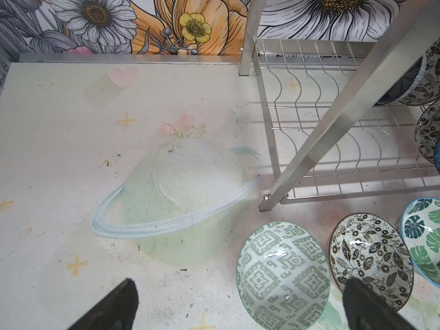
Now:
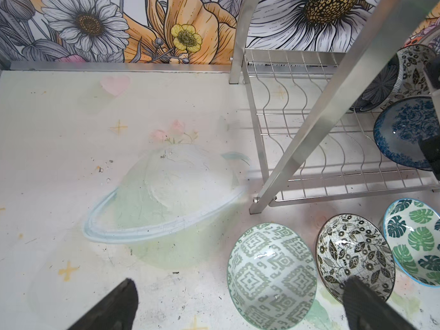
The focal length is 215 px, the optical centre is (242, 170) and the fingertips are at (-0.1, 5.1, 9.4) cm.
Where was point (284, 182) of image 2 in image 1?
[297, 179]
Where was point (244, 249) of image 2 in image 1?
[253, 248]
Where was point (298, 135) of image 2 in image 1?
[317, 130]
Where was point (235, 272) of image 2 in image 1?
[244, 271]
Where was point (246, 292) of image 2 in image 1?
[255, 292]
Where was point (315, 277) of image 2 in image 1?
[328, 279]
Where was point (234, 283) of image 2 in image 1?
[243, 282]
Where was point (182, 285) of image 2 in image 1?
[190, 283]
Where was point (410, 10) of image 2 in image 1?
out of view
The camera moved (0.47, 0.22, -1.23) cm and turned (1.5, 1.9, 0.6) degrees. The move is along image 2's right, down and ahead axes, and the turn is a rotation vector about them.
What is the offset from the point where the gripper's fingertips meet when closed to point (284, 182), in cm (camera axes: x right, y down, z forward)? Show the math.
Match in image 1: (297, 179)
Lens distortion: small
Without the rotation = (297, 179) rotated by (-1.5, -1.9, -0.6) degrees = (290, 184)
Disparity in x = 290 - 284 = 6 px, too small to triangulate
Depth by eye ≈ 24.5 cm
Right of the camera ≈ 4.8 cm
Down from the camera ≈ 1.2 cm
Offset = (right, down, depth) - fingertips = (4.8, 1.2, 24.5) - (-0.1, 5.1, 9.4) = (4.9, -3.9, 15.1) cm
Between the fingers? no
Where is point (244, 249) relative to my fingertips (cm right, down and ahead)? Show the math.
Match in image 1: (253, 248)
Lens distortion: small
Without the rotation = (253, 248) rotated by (-1.5, -1.9, -0.6) degrees = (247, 254)
Disparity in y = 254 - 249 = 5 px, too small to triangulate
Depth by eye ≈ 31.3 cm
Right of the camera ≈ 0.3 cm
Down from the camera ≈ 10.8 cm
Offset = (right, down, depth) - fingertips = (0.3, 10.8, 31.3) - (-0.1, 5.1, 9.4) = (0.4, 5.7, 21.9) cm
Between the fingers? no
